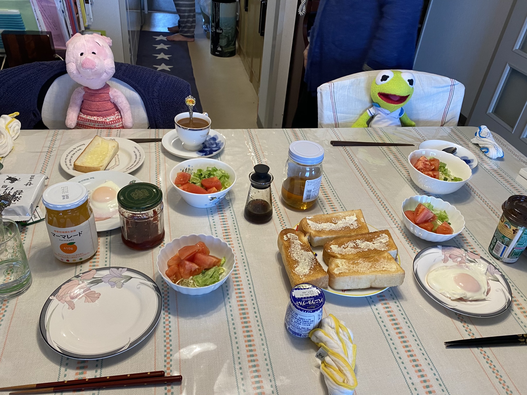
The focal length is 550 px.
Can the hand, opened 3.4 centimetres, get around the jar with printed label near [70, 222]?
no
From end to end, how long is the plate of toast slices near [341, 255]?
~21.6 centimetres
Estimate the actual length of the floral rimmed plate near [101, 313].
~18.9 centimetres
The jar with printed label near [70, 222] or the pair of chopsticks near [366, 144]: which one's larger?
the pair of chopsticks
